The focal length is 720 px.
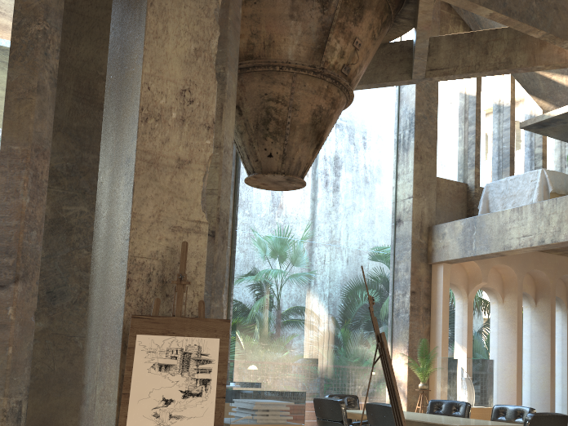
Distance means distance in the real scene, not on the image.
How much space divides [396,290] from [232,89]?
690 centimetres

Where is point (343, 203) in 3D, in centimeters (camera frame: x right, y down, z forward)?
(477, -71, 5714)

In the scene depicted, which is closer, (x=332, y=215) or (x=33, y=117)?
(x=33, y=117)

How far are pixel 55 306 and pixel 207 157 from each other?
3970 millimetres

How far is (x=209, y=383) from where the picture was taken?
484 centimetres

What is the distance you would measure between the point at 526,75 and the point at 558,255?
12.2 feet

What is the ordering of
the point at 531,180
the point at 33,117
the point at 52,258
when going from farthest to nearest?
the point at 531,180 > the point at 52,258 > the point at 33,117

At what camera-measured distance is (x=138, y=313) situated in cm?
531

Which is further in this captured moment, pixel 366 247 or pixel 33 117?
pixel 366 247

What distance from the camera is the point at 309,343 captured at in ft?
179

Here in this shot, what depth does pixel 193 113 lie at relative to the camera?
5.82 m

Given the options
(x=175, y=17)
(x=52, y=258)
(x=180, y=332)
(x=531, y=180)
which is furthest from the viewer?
(x=531, y=180)

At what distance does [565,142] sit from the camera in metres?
16.1

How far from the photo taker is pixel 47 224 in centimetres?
861

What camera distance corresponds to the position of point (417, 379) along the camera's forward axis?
1291 centimetres

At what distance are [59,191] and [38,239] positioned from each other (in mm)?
2200

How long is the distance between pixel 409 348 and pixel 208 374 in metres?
8.66

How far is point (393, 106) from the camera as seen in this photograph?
60.5 meters

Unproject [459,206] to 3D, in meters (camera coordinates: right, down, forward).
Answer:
(3.48, -0.13, 14.23)

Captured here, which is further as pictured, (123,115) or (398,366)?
(398,366)

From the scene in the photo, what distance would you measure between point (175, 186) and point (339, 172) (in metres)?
52.8

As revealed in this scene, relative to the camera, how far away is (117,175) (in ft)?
19.4

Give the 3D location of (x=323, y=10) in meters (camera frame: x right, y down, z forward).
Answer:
(0.48, -2.42, 8.91)
